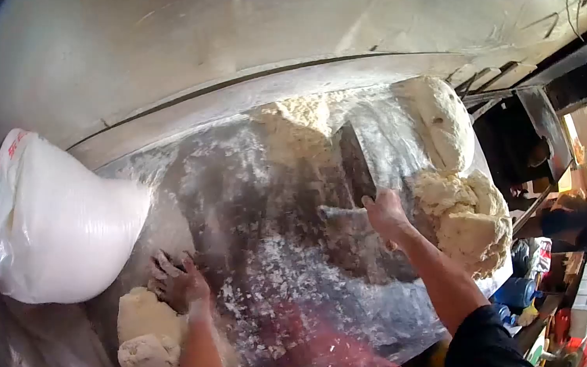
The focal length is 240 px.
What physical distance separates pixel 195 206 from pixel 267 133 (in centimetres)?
23.9

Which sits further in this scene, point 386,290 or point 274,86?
point 386,290

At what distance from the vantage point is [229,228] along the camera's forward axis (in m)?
0.518

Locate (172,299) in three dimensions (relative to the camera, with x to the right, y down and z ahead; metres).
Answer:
(-0.274, 0.250, 0.435)

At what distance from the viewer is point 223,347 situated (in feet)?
1.501

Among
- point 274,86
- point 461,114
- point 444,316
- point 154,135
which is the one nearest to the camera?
point 444,316

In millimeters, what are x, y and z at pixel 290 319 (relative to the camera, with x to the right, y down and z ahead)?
(-13, 311, 490)

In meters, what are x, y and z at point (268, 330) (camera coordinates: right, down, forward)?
(-0.066, 0.337, 0.479)

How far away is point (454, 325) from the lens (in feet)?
0.907

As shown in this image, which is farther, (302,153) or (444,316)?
(302,153)

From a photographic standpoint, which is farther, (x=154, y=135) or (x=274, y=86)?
(x=154, y=135)

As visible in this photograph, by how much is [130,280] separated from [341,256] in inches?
20.72

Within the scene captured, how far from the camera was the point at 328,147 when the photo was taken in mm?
580

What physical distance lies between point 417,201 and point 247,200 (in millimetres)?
429

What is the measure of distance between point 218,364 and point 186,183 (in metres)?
0.390

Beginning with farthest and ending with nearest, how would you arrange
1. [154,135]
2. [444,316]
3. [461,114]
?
[461,114], [154,135], [444,316]

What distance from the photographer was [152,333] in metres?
0.326

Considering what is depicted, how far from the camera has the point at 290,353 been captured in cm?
46.8

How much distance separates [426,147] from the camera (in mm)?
616

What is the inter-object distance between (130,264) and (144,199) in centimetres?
16.7

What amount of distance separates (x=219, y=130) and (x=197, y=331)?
1.469 ft

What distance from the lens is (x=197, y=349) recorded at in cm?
33.9

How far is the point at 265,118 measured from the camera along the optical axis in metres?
0.571
